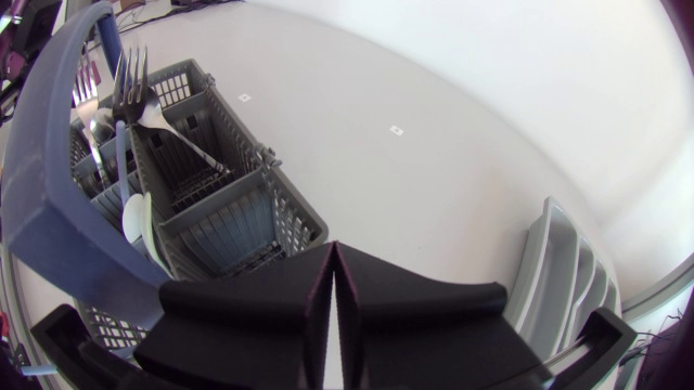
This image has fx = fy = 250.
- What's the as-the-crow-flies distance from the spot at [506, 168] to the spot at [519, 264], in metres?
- 0.181 m.
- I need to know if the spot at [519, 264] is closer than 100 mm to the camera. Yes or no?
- No.
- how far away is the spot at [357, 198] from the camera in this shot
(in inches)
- 10.7 in.
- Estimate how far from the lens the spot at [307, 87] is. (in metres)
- 0.380 m.
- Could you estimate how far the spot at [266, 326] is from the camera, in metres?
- 0.040 m.
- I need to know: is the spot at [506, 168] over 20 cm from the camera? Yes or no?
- Yes.
